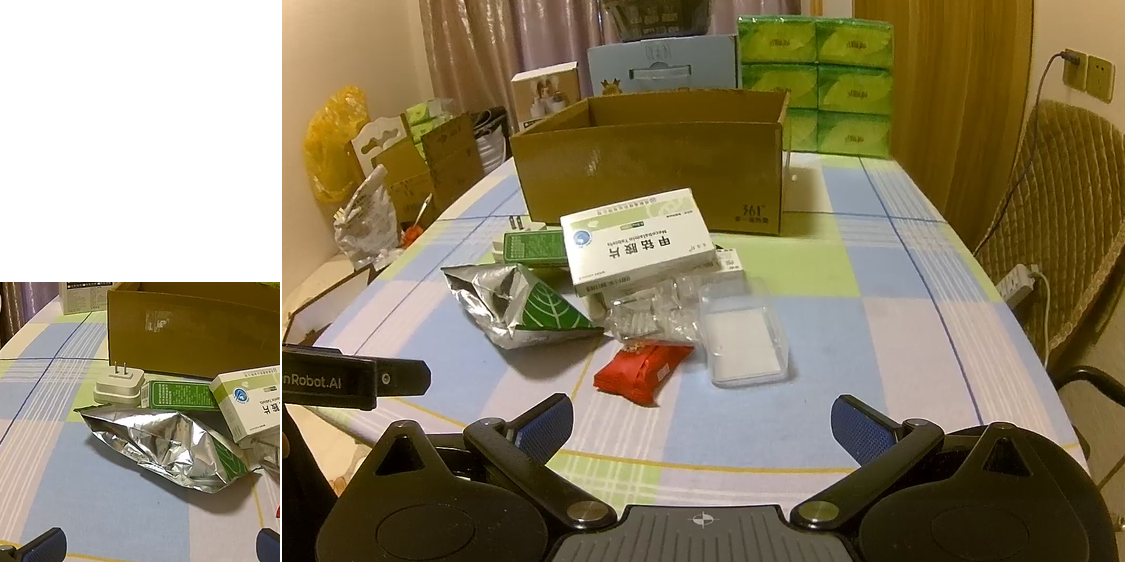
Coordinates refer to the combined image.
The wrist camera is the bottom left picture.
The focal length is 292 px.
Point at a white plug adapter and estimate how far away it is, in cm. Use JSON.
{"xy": [119, 385], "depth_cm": 35.6}
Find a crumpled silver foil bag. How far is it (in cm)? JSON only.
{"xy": [165, 449], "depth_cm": 27.7}
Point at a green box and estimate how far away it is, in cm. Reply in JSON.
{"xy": [181, 394], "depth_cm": 30.7}
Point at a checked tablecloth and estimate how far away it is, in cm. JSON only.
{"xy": [27, 453], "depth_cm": 30.1}
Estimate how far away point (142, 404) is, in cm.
36.3
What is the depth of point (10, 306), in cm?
134.8
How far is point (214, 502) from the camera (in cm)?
27.4
